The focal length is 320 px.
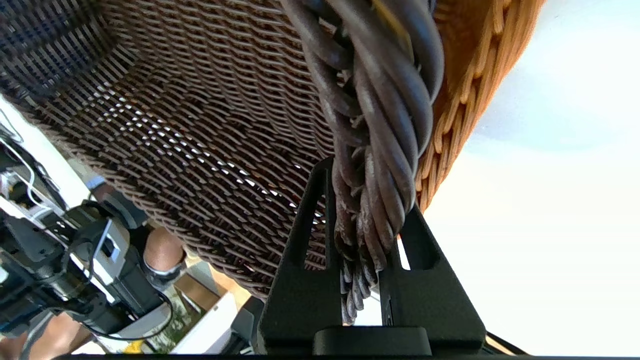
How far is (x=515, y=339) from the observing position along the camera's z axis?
1.267 feet

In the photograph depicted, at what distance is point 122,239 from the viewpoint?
56.2cm

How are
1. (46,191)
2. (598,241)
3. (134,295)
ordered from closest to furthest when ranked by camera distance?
(598,241), (134,295), (46,191)

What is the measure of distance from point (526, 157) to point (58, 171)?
127.6 centimetres

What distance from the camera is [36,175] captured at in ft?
3.318

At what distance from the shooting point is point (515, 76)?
9.57 inches

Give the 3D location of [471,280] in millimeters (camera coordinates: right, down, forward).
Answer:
(175, 115, 374)

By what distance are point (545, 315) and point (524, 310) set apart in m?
0.019

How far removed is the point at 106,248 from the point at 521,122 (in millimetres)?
622

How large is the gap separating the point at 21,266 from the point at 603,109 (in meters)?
0.689

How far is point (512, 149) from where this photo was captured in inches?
10.73

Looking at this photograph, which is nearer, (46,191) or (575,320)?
(575,320)

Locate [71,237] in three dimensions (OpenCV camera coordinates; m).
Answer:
(-0.394, 0.089, 0.505)

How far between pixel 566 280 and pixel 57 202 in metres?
1.336

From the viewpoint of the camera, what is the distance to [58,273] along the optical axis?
49.0cm

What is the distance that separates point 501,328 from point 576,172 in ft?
0.754

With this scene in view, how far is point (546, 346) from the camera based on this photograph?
36.6cm

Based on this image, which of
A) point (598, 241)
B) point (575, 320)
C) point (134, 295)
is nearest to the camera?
point (598, 241)

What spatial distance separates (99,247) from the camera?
0.537 metres

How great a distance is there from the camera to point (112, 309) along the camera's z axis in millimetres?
637

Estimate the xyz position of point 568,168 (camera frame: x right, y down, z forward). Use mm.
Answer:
(199, -10, 257)

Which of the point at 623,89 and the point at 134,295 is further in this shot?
the point at 134,295
